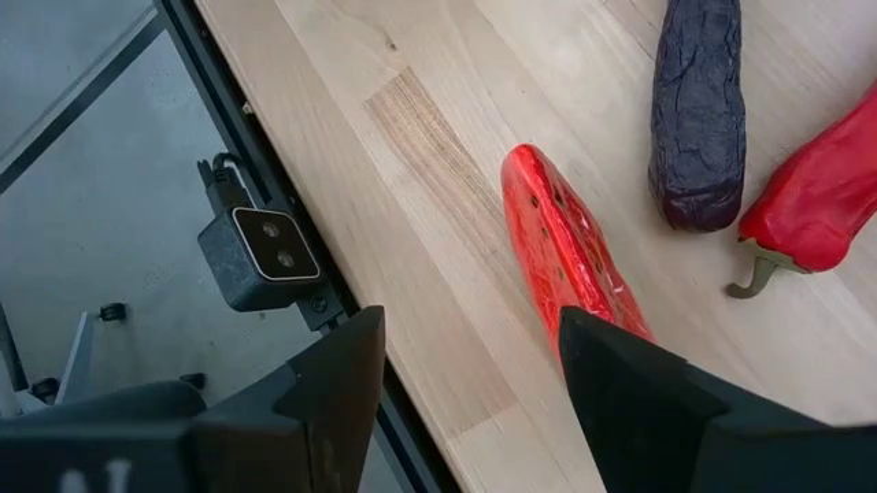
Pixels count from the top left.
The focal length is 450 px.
In a list sorted by decreasing x-coordinate, would an object exactly at the image centre come after or before the red pepper at (573, 278)? -> After
Laying a cloth over one half of the frame, right or left, which half leaves the eggplant covered? -> Right
Suppose a camera move to centre the eggplant is too large. Which side of centre will the eggplant end up on, right or left? -> Left
